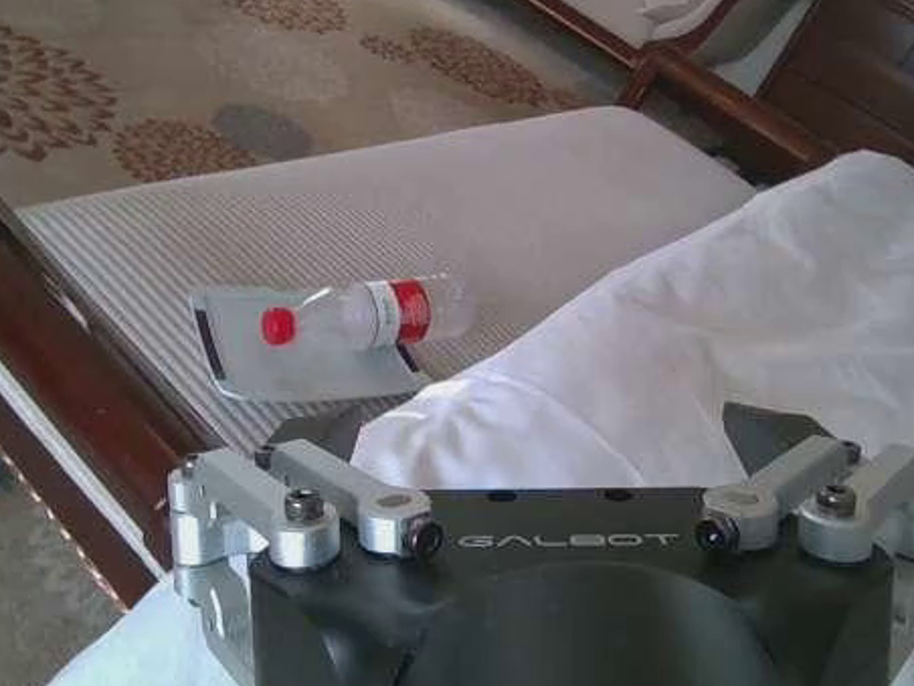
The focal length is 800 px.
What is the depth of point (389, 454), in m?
0.400
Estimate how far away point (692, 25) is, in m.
3.006
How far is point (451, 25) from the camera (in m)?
3.279
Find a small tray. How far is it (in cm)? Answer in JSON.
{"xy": [286, 357], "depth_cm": 68.6}
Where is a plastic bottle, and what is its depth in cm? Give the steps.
Location: (367, 314)
Endpoints: (365, 281), (371, 348)
Size in the image = √((371 − 365)² + (348 − 281)²) = 67 px
Real size ≈ 6.1 cm
Distance = focal length × real size ÷ size in the image = 800 × 6.1 ÷ 67 = 72.8 cm
